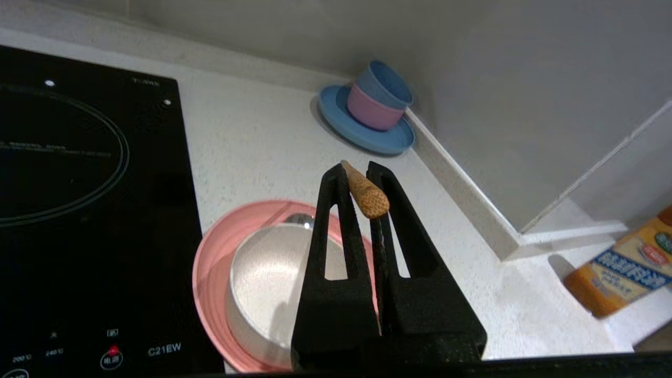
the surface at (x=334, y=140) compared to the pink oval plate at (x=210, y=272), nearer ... the pink oval plate at (x=210, y=272)
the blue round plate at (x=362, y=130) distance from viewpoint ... 58.0 centimeters
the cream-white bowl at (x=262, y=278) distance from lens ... 31.5 centimeters
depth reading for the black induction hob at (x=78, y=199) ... 29.8 centimeters
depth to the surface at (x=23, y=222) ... 26.7 centimeters
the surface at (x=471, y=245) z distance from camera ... 50.3 centimeters
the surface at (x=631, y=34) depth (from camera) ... 38.8 centimeters
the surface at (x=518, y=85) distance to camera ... 50.4 centimeters
